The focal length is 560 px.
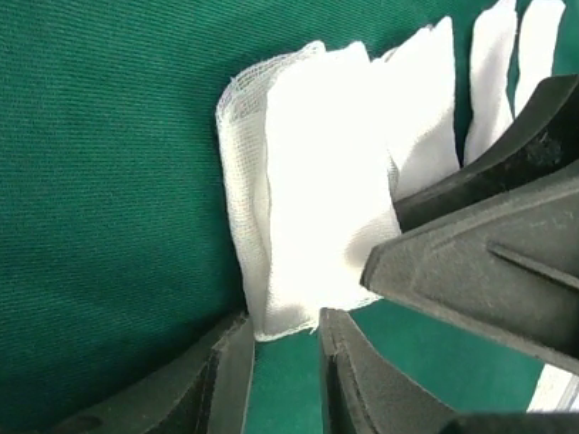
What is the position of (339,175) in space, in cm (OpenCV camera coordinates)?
(1.3, -1.1, 14.9)

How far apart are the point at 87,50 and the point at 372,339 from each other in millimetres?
148

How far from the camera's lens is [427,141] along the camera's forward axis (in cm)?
19.9

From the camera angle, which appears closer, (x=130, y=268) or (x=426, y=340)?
(x=130, y=268)

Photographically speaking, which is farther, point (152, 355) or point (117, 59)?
point (152, 355)

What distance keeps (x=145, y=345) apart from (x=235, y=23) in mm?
74

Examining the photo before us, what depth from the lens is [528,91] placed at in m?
0.282

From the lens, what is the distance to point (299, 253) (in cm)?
14.5

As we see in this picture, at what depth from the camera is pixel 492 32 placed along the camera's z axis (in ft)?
0.743

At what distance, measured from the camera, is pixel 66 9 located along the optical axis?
3.75 inches

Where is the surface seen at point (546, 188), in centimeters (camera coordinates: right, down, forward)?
(7.1, -0.8, 15.1)

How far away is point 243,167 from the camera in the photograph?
0.133 m

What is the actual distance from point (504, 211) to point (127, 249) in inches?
3.90

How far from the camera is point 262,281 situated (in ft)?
0.467

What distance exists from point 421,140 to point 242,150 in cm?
8.7

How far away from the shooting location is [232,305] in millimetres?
144

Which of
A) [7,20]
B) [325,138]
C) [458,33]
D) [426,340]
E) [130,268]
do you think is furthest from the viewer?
[426,340]

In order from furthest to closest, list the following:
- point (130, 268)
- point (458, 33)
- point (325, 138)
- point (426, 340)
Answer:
point (426, 340) > point (458, 33) > point (325, 138) > point (130, 268)

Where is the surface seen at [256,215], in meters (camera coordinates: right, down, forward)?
(-0.008, 0.000, 0.138)

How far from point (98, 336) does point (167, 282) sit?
19 millimetres

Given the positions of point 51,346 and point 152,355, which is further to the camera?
point 152,355

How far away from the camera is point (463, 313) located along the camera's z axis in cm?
15.0

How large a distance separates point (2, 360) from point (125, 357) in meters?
0.027
